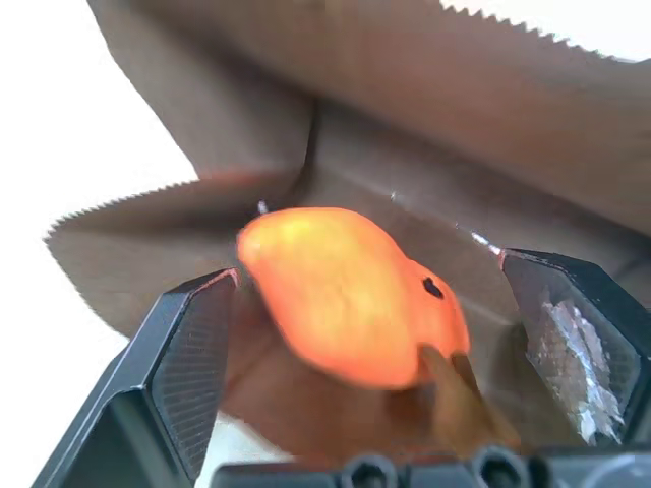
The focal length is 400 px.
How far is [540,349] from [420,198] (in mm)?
95

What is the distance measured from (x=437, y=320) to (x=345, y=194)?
80 millimetres

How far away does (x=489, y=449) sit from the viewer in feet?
0.20

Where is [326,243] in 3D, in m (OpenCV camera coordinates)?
(0.002, 0.000, 0.119)

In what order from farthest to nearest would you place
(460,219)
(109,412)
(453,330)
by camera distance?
(460,219) > (453,330) > (109,412)

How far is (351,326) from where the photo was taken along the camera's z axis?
0.366 feet

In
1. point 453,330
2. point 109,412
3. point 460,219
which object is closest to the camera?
point 109,412

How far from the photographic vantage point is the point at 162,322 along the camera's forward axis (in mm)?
72

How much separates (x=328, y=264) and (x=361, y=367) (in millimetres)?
30

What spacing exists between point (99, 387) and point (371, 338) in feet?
0.23

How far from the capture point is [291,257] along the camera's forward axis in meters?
0.12

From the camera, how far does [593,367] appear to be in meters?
0.07

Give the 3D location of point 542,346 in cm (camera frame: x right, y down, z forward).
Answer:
(4.8, 2.2, 8.7)

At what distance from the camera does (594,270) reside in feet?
0.26

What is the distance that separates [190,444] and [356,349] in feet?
0.16

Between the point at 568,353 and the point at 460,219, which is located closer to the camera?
the point at 568,353

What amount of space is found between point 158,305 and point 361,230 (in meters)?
0.07

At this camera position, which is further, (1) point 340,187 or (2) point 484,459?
(1) point 340,187

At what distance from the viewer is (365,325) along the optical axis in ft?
0.37

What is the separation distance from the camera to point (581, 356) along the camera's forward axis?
72 mm

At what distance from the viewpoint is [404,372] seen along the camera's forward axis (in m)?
0.11

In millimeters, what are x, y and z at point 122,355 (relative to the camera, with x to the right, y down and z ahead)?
(-33, 19, 67)
